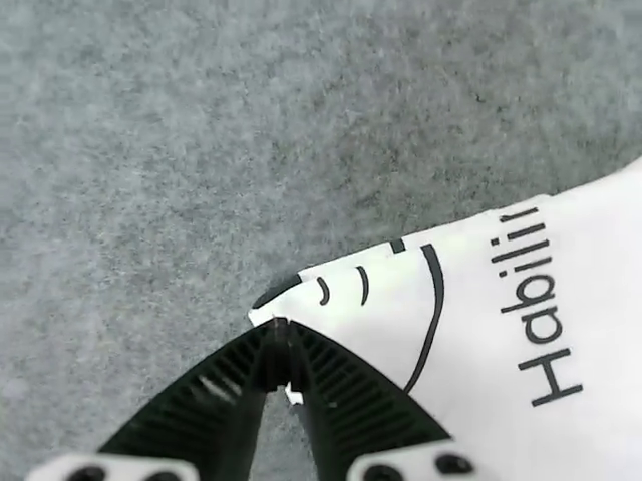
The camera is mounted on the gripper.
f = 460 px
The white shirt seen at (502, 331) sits 16.2 cm from the camera.
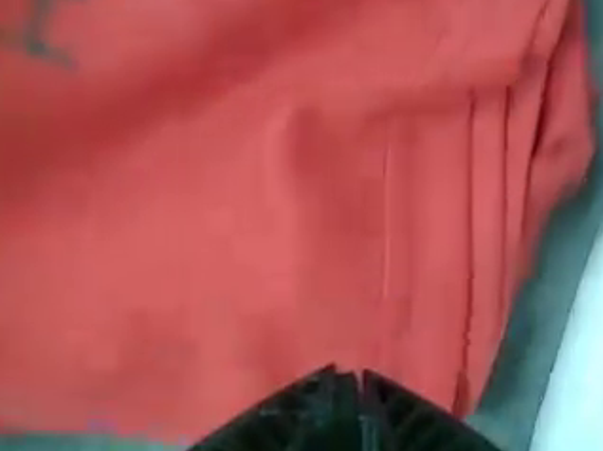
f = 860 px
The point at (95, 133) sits 18.4 cm from the camera.
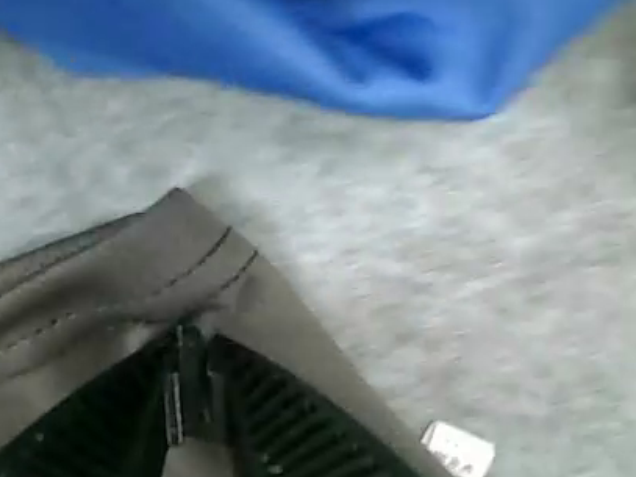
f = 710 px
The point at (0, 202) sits 12.0 cm from the camera.
